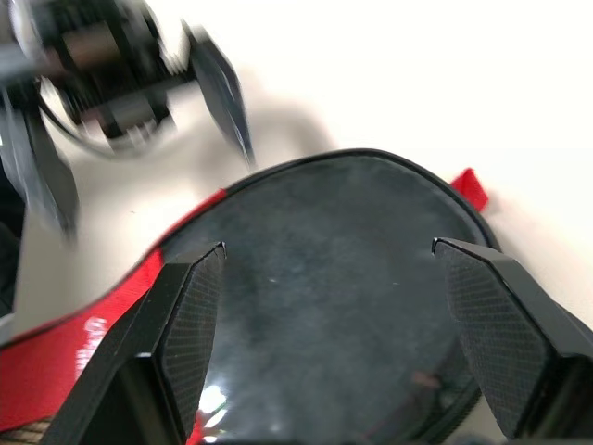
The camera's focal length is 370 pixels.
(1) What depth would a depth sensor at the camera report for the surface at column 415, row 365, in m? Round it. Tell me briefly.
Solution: Depth: 0.15 m.
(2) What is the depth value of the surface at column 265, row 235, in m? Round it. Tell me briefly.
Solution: The depth is 0.21 m.
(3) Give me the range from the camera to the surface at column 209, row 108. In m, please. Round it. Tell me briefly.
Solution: It's 0.17 m away.
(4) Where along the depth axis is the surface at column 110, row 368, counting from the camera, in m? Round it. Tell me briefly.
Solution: Close to 0.06 m.
